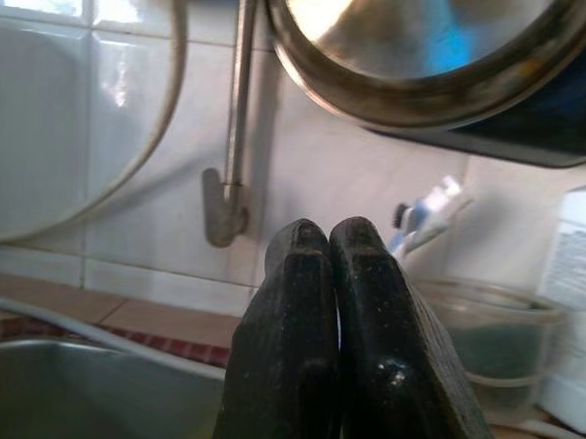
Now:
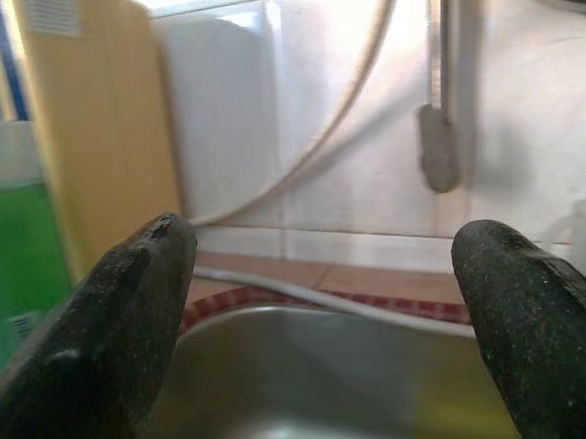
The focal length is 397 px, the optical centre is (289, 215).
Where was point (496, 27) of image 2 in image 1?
[289, 110]
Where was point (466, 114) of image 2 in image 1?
[260, 178]
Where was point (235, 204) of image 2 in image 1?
[34, 226]
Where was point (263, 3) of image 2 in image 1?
[89, 33]
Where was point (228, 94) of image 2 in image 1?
[39, 112]
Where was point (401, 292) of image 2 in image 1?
[182, 332]
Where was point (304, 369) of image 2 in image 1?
[72, 406]
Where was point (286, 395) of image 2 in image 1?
[48, 434]
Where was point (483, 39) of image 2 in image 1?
[278, 118]
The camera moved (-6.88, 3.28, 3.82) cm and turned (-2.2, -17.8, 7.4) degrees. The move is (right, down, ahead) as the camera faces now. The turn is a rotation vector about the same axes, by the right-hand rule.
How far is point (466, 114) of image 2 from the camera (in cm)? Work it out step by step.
Same point in image 1: (260, 178)
Lens distortion: small
With the camera's turn undone = (260, 178) rotated by (2.2, 17.8, -7.4) degrees = (379, 157)
Parallax in x = 379 - 466 = -87 px
Pixels from centre = 379 - 289 = 90 px
Depth = (focal length · move right - pixels from centre · move ahead) / parallax = (397 · (-6.88) - 90 · 3.82) / (-87) = (-2731.36 - 343.8) / (-87) = -3075.16 / (-87) = 35.3 cm
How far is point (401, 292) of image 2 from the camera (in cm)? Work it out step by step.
Same point in image 1: (182, 332)
Lens distortion: small
With the camera's turn undone = (182, 332) rotated by (2.2, 17.8, -7.4) degrees = (322, 317)
Parallax in x = 322 - 401 = -79 px
Pixels from centre = 322 - 289 = 33 px
Depth = (focal length · move right - pixels from centre · move ahead) / parallax = (397 · (-6.88) - 33 · 3.82) / (-79) = (-2731.36 - 126.06) / (-79) = -2857.42 / (-79) = 36.2 cm
